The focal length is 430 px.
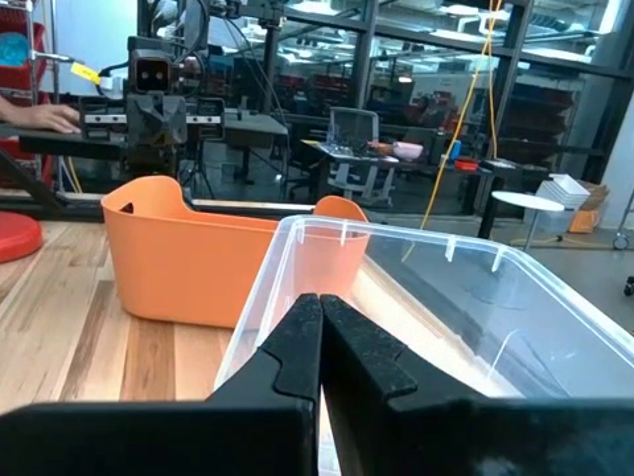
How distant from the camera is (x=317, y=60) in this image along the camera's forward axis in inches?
148.15

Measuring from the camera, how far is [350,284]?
33.7cm

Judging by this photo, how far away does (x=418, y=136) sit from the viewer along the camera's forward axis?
9.336 ft

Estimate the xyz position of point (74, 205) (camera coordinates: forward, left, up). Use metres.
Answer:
(0.676, 0.401, 0.054)

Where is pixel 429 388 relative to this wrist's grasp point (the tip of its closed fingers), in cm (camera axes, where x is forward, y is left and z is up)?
(-4.7, -1.4, -0.3)

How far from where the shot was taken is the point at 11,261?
0.502 m

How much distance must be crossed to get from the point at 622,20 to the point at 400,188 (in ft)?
9.630

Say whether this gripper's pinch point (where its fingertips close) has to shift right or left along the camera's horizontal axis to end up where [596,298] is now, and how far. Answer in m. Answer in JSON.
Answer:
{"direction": "right", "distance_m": 1.890}

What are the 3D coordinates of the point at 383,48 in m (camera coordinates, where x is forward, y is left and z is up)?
(3.934, -0.599, 1.722)

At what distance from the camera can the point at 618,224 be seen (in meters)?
4.725

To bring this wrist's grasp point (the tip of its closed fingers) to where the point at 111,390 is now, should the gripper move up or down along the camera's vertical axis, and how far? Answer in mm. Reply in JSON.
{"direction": "down", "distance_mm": 102}

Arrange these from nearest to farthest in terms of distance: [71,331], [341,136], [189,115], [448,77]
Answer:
1. [71,331]
2. [189,115]
3. [341,136]
4. [448,77]

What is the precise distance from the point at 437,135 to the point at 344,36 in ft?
5.297

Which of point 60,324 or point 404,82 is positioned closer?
point 60,324

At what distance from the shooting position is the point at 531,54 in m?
4.427

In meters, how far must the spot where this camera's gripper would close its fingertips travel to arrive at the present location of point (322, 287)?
0.227

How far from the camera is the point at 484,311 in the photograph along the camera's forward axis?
350 mm

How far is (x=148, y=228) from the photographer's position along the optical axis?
37.4 centimetres

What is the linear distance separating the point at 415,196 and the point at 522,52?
181.0 centimetres

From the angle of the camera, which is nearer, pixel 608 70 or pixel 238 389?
pixel 238 389

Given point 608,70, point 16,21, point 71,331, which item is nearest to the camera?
point 71,331

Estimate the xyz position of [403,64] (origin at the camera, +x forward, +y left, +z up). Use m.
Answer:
(4.021, -0.793, 1.607)

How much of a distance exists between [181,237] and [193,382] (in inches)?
5.00

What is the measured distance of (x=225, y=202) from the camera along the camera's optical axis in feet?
2.759

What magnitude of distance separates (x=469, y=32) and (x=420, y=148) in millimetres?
2146

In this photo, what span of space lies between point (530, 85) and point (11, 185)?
16.179ft

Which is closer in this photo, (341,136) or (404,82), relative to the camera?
(341,136)
